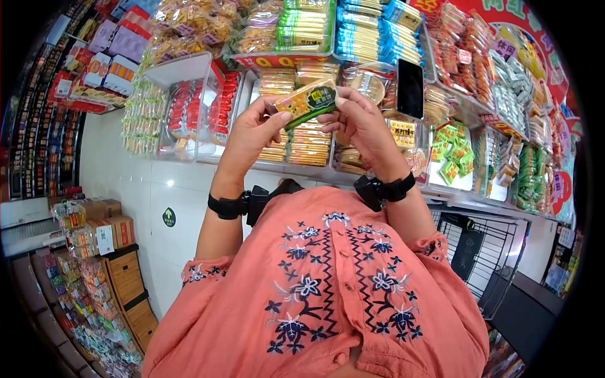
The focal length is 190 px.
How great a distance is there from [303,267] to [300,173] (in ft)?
1.539

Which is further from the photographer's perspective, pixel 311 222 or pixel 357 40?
pixel 357 40

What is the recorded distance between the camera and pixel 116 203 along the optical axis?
5.099 feet

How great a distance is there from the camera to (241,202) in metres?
0.323

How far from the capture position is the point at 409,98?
0.355 metres

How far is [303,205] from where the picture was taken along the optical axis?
0.326 m

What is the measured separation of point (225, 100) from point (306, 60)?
27.3 cm

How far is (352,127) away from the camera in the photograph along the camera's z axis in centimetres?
31.8

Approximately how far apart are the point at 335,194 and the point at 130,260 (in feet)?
7.318

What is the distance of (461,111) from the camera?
47.2 centimetres

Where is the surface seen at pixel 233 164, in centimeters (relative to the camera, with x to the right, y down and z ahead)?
(-8.7, -3.4, 28.4)

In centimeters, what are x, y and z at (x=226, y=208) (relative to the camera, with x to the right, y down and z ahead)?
(-10.5, 3.5, 30.1)

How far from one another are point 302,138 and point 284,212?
272 mm

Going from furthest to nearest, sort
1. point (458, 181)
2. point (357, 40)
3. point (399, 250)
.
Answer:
1. point (458, 181)
2. point (357, 40)
3. point (399, 250)

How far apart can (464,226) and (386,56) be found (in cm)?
86.8

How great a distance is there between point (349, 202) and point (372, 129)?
0.477ft

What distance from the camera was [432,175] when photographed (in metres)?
0.512

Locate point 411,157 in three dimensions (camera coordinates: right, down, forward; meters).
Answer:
(0.315, -0.078, 0.437)

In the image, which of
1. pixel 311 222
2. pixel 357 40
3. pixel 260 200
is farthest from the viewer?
pixel 357 40

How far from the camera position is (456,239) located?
29.22 inches

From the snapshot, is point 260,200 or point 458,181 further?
point 458,181

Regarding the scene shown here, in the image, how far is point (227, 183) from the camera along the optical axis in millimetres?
291

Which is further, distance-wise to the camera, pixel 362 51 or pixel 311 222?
pixel 362 51
